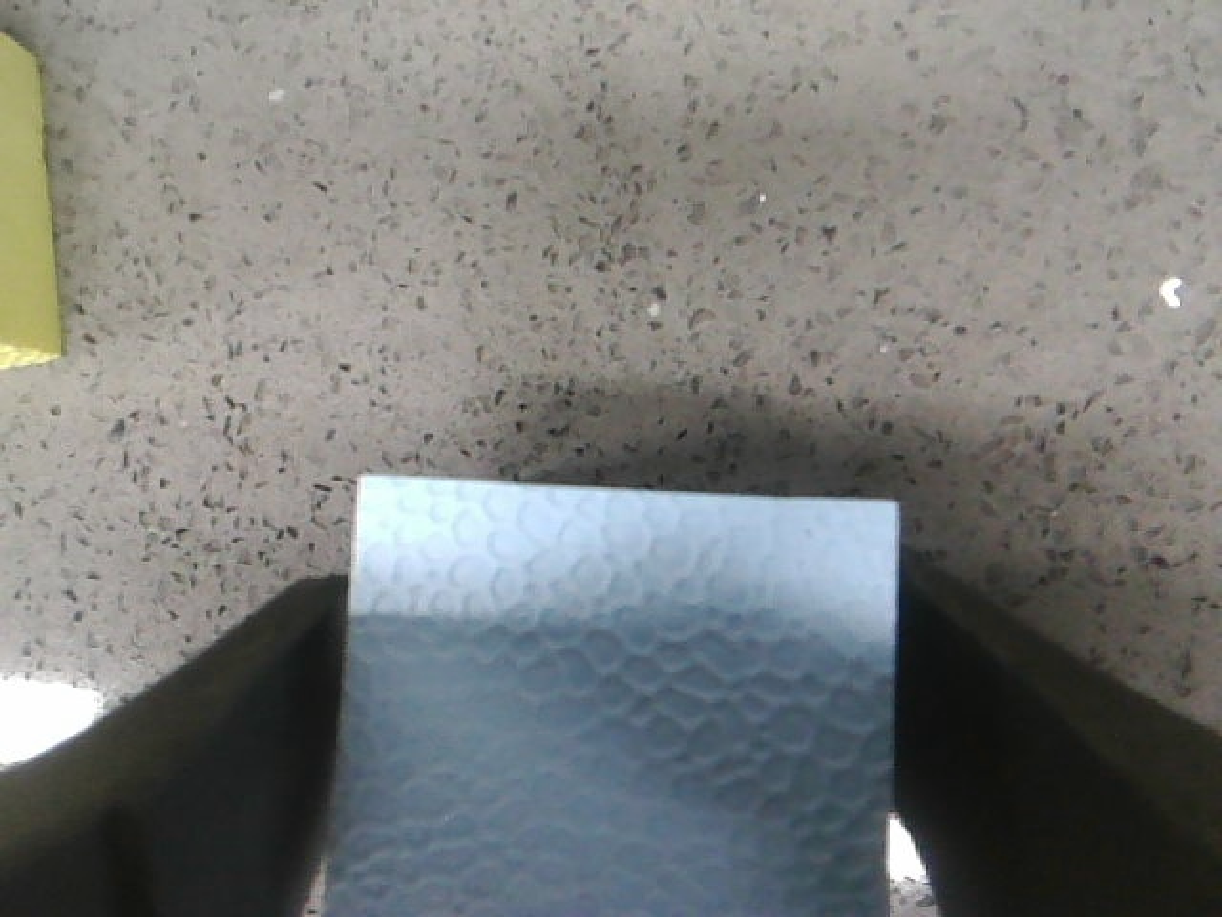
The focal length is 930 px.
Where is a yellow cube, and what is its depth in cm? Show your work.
Location: (31, 339)
Endpoints: (31, 56), (31, 362)
Apparent size = 362 - 56 = 306 px
Physical size ~ 6.2 cm
Depth = focal length * physical size / apparent size = 930 * 6.2 / 306 = 18.8 cm
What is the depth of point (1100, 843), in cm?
7.3
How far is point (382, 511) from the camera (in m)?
0.11
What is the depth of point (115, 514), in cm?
17.6
